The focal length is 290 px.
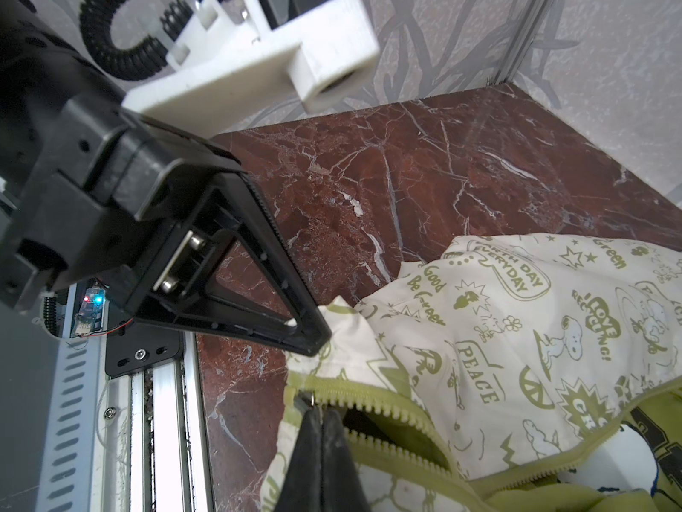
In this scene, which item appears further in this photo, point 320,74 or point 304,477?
point 320,74

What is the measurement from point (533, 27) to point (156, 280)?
2.710 ft

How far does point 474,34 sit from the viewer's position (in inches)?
24.34

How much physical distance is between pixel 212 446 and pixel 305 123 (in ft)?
1.566

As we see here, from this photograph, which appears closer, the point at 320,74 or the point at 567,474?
the point at 320,74

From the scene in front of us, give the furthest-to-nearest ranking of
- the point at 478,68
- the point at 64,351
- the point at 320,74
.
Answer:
the point at 478,68, the point at 64,351, the point at 320,74

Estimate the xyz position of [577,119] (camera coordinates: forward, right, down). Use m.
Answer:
(0.610, 0.460, -0.251)

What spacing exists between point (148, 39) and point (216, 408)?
0.267 metres

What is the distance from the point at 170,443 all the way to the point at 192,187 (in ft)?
0.828

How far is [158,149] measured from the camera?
7.4 centimetres

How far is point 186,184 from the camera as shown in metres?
0.087

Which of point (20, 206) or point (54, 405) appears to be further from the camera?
point (54, 405)

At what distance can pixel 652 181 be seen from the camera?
53.0 cm

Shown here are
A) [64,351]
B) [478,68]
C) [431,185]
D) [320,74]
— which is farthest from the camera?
[478,68]

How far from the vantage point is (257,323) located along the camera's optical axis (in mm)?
126

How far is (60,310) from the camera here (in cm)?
29.0

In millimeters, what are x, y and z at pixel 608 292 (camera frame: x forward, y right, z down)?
(296, 252, 32)

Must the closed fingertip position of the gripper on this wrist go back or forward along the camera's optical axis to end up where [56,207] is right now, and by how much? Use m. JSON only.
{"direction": "back", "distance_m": 0.023}

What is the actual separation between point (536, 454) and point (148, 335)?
0.347 m

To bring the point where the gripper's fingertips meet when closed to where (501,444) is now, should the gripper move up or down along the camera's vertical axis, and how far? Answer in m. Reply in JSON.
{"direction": "down", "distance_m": 0.077}

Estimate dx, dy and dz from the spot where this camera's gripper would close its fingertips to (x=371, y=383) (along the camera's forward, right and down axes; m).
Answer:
(0.021, 0.020, -0.004)

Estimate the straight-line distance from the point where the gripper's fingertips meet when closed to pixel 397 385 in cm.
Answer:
3.8

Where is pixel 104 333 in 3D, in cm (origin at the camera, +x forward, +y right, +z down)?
(27.8, -24.6, 7.5)

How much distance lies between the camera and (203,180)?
0.314 feet

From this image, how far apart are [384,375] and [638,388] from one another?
30.7 cm

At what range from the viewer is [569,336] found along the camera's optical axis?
0.893ft

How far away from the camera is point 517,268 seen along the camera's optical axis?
0.280m
